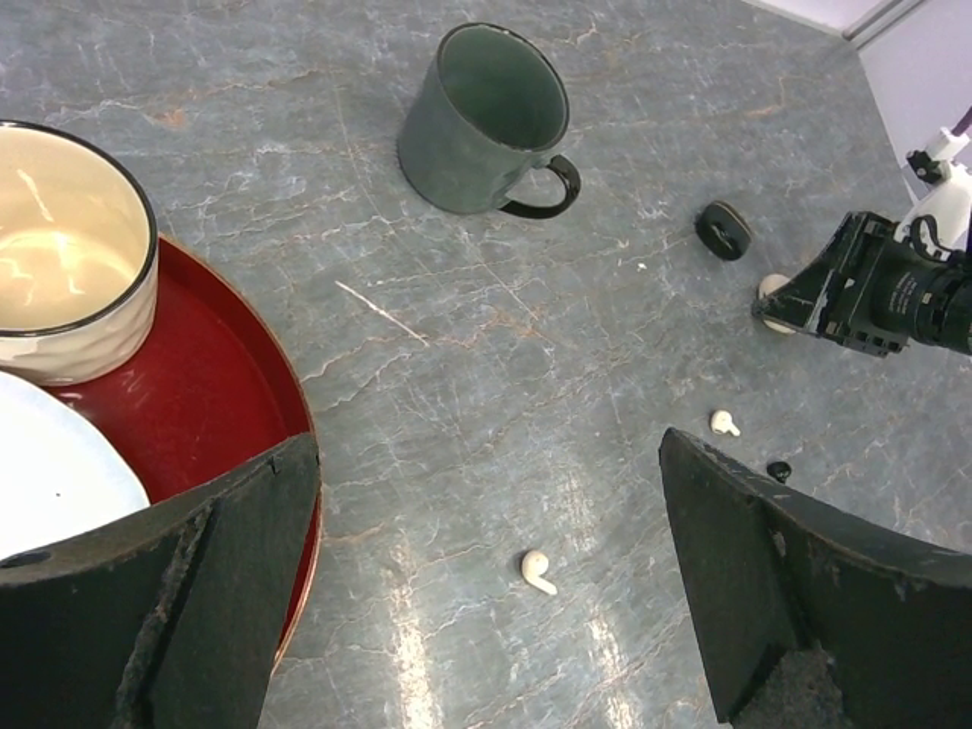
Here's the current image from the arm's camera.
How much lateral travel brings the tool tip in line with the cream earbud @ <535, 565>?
0.027 m right
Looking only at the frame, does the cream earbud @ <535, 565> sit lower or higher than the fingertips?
lower
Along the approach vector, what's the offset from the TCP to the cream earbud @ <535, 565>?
0.059 m
